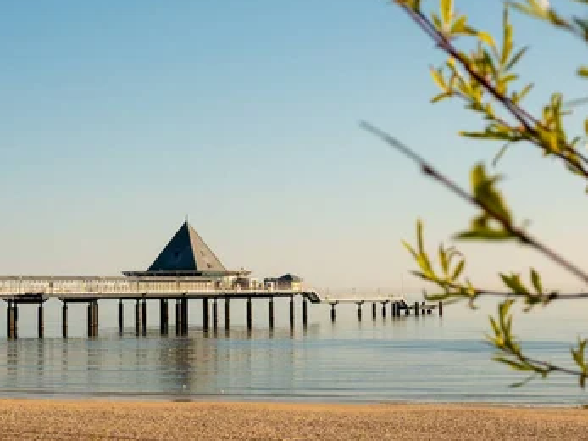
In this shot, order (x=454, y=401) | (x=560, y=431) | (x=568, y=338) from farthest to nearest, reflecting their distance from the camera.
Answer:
1. (x=568, y=338)
2. (x=454, y=401)
3. (x=560, y=431)

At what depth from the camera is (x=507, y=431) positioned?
1994 cm

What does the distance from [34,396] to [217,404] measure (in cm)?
639

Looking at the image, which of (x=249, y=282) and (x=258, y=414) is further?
(x=249, y=282)

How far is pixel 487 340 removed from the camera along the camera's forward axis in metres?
2.50

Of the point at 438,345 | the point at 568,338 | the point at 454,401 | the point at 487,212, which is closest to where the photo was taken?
the point at 487,212

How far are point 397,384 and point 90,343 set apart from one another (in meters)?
31.0

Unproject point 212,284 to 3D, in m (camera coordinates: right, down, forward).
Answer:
(-5.71, 4.46, 71.80)

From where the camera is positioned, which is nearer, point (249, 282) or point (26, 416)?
point (26, 416)

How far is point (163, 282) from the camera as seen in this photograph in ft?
221

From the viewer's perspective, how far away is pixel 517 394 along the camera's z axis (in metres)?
30.6

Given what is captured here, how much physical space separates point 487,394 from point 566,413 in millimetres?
6190

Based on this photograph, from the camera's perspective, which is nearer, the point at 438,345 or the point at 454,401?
the point at 454,401

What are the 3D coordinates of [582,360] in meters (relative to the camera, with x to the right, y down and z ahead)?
(0.62, 0.30, 2.23)

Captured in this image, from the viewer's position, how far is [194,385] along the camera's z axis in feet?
107

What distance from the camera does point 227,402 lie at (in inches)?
1055

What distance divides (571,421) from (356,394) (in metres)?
9.01

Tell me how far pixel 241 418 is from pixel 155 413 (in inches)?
90.3

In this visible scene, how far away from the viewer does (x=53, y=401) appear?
88.3 feet

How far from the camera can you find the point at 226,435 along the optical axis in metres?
19.1

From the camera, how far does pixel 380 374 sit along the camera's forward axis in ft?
122

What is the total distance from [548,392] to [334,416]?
10.1m

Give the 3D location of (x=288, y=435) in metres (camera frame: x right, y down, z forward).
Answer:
(-0.10, 3.98, 19.08)
